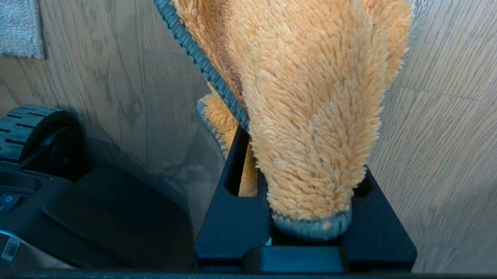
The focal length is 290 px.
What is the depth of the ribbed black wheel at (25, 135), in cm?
41.0
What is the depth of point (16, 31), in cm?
40.1
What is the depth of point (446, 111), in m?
0.408
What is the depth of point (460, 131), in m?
0.420
